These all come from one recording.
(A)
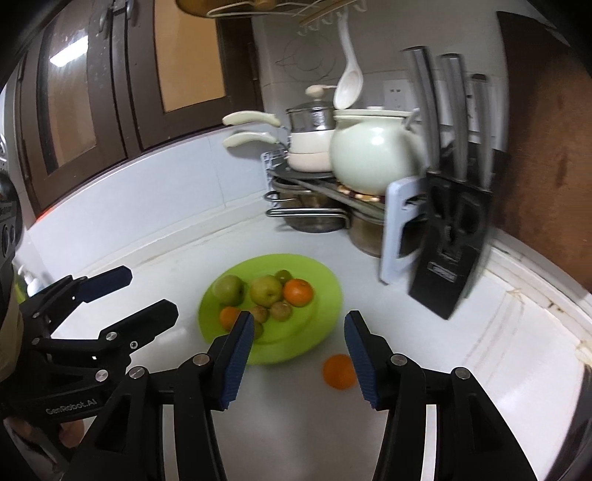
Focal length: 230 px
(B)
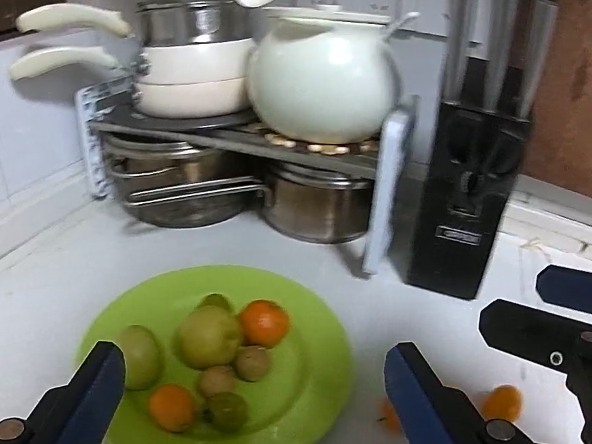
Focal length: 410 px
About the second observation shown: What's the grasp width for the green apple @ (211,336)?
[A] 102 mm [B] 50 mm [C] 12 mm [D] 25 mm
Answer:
[B] 50 mm
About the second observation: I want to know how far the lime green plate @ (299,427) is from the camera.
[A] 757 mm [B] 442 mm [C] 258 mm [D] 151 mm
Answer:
[C] 258 mm
